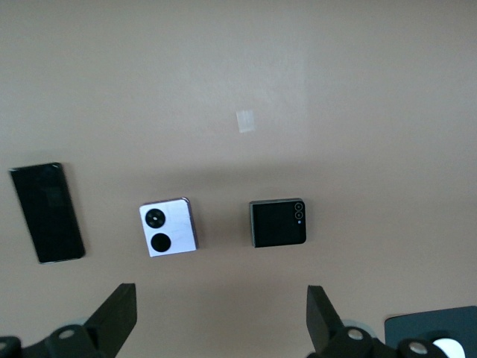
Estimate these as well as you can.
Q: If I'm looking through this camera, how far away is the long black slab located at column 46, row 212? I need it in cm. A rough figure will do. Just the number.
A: 44
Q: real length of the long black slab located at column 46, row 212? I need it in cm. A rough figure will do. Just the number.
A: 15
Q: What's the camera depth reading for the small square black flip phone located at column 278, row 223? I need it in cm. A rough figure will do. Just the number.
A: 44
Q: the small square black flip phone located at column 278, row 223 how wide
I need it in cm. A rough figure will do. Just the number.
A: 8
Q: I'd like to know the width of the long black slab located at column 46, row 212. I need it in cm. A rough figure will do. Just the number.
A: 8
